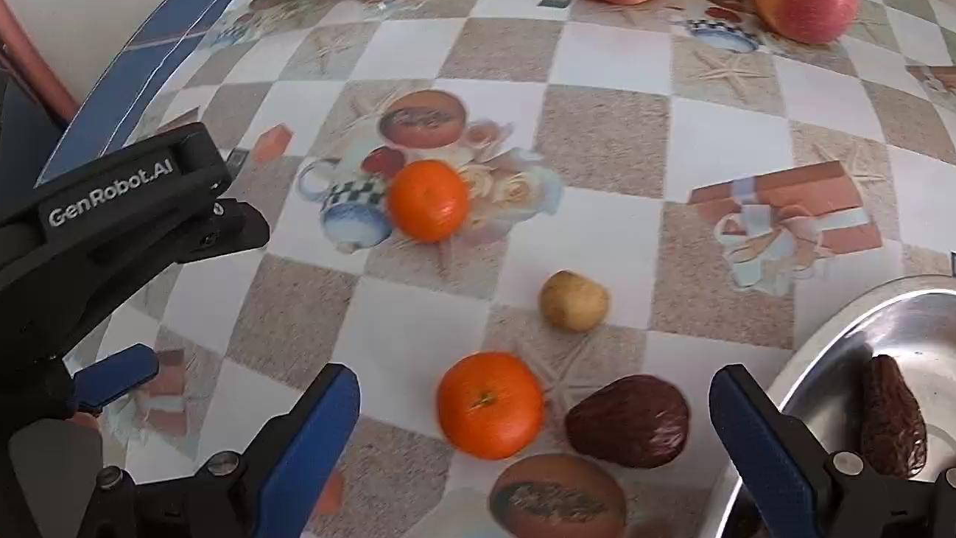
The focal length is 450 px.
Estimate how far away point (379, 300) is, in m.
0.204
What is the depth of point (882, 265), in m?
0.178
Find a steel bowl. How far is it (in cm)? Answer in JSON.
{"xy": [899, 317], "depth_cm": 14.7}
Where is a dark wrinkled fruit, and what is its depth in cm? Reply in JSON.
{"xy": [633, 424], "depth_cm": 14.2}
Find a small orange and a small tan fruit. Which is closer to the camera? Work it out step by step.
Small orange: at (490, 404), depth ≈ 14.7 cm
Small tan fruit: at (571, 301), depth ≈ 17.2 cm
Comparison: 14.7 < 17.2
Answer: small orange
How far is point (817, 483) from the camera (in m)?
0.062
